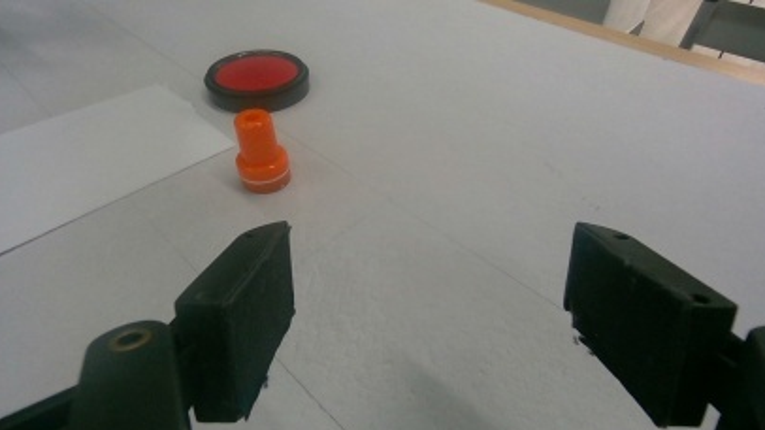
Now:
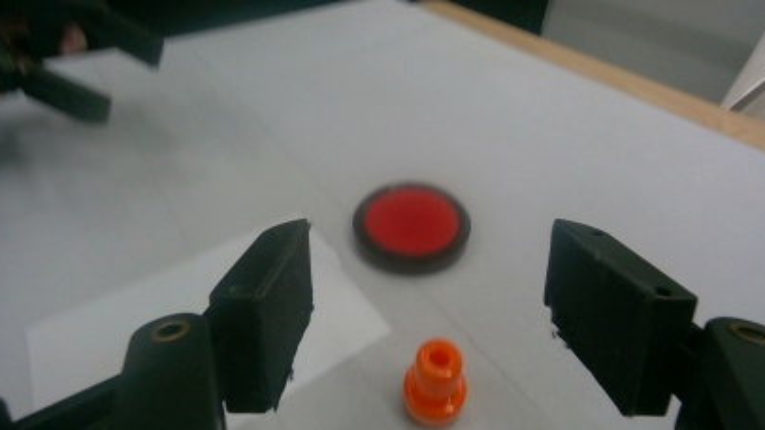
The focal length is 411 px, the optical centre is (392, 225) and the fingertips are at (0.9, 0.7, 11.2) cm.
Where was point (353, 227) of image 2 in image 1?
[203, 79]
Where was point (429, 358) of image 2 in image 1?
[244, 118]
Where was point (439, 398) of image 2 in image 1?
[261, 157]
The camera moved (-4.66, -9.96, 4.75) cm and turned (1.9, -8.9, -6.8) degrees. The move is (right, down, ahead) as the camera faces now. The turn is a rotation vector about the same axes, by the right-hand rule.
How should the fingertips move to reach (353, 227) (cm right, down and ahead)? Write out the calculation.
Same point in image 1: (203, 79)
Lens distortion: small
Without the rotation = (203, 79) rotated by (-1.9, 8.9, 6.8) degrees = (293, 85)
Parallax in y = 85 - 227 = -142 px
Pixels from centre = 85 - 225 = -140 px
Depth = (focal length * move down - pixels from centre * move ahead) / parallax = (411 * (-9.96) - (-140) * 4.75) / (-142) = (-4093.56 - (-665)) / (-142) = -3428.56 / (-142) = 24.1 cm
Right of the camera = (x - centre x) * depth / focal length = (353 - 392) * 24.1 / 411 = -2.3 cm
Down from the camera = (y - centre y) * depth / focal length = (227 - 225) * 24.1 / 411 = 0.1 cm
Offset = (right, down, depth) - fingertips = (-2.3, 0.1, 24.1) - (0.9, 0.7, 11.2) = (-3.2, -0.6, 12.9) cm
Is that point where the fingertips would close? no
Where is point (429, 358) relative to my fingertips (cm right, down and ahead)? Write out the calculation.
Same point in image 1: (244, 118)
Lens distortion: small
Without the rotation = (244, 118) rotated by (-1.9, 8.9, 6.8) degrees = (326, 124)
Parallax in y = 124 - 358 = -234 px
Pixels from centre = 124 - 225 = -101 px
Depth = (focal length * move down - pixels from centre * move ahead) / parallax = (411 * (-9.96) - (-101) * 4.75) / (-234) = (-4093.56 - (-479.75)) / (-234) = -3613.81 / (-234) = 15.4 cm
Right of the camera = (x - centre x) * depth / focal length = (429 - 392) * 15.4 / 411 = 1.4 cm
Down from the camera = (y - centre y) * depth / focal length = (358 - 225) * 15.4 / 411 = 5.0 cm
Offset = (right, down, depth) - fingertips = (1.4, 5.0, 15.4) - (0.9, 0.7, 11.2) = (0.5, 4.3, 4.2) cm
Is that point where the fingertips would close? no
